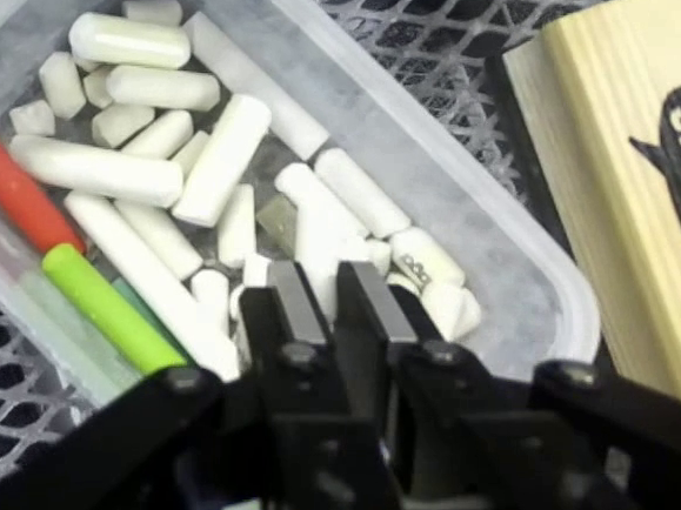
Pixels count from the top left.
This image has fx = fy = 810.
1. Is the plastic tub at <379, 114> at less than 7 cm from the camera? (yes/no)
no
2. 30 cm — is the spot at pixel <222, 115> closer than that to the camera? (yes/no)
yes
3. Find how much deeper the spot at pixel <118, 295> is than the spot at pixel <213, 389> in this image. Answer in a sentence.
Relative to the camera, the spot at pixel <118, 295> is deeper than the spot at pixel <213, 389> by 6.8 cm.
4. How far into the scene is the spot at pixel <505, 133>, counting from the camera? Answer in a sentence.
The z-distance from the camera to the spot at pixel <505, 133> is 22.6 cm.
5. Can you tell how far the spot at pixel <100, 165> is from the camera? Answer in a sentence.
Looking through the camera, the spot at pixel <100, 165> is about 18.4 cm away.
